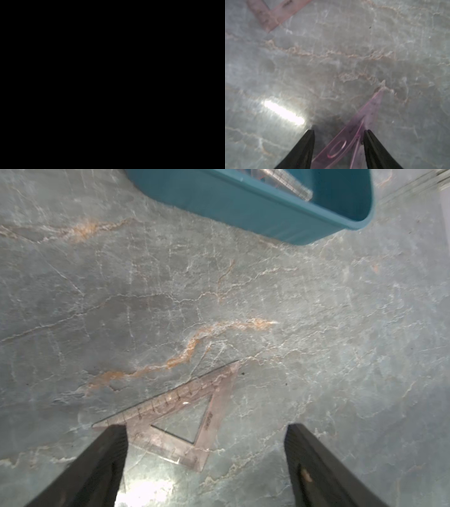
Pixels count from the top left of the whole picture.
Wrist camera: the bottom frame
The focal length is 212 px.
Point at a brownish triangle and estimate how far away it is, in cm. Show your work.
Location: (169, 402)
Opposite edges: (166, 391), (201, 470)
Span in the image = √((201 - 166)² + (470 - 391)²) = 86 px
True span ≈ 6.4 cm
Distance = focal length × true span / span in the image = 212 × 6.4 / 86 = 15.8 cm
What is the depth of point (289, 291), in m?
0.230
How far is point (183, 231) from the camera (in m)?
0.186
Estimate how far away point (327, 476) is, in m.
0.066
